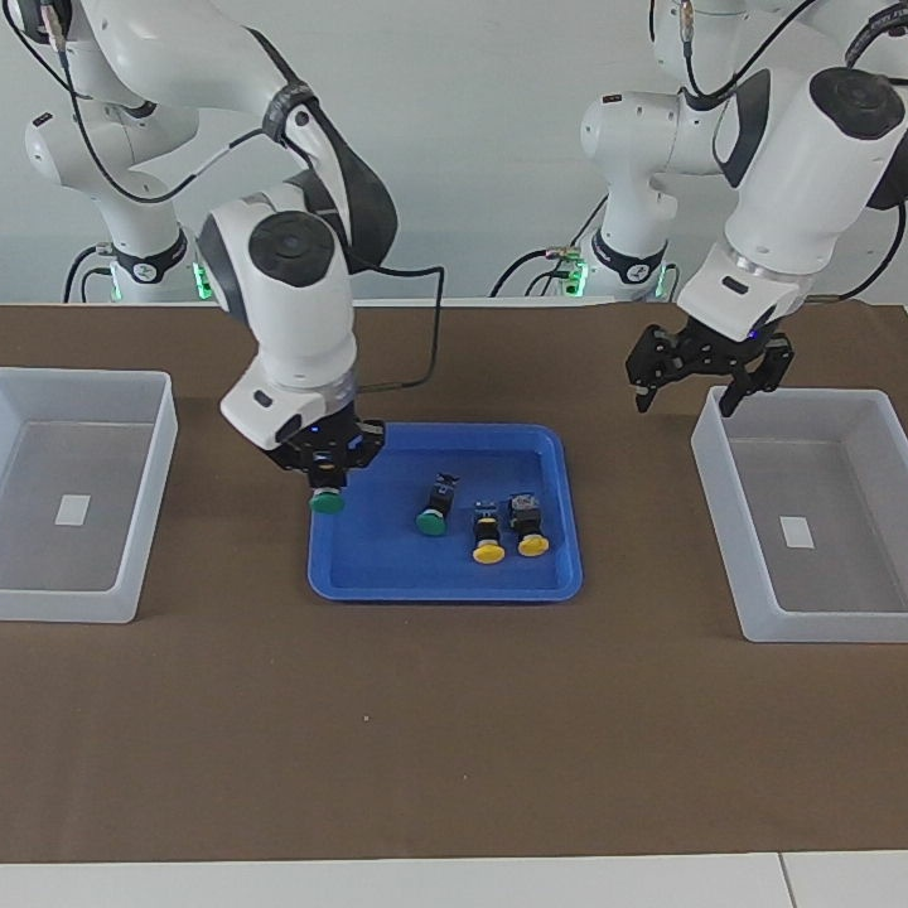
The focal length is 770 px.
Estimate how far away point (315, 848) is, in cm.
78.5
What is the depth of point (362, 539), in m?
0.995
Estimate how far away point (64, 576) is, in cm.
95.3
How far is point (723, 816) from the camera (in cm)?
80.7
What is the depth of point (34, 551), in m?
0.973
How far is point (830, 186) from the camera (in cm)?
56.5
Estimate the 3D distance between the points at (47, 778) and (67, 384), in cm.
49.7
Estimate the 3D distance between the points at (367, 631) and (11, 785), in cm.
40.8
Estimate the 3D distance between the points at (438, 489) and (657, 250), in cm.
62.0
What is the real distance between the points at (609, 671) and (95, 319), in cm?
91.2
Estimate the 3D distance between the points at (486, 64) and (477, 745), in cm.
132.7
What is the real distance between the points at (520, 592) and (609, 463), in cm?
25.6
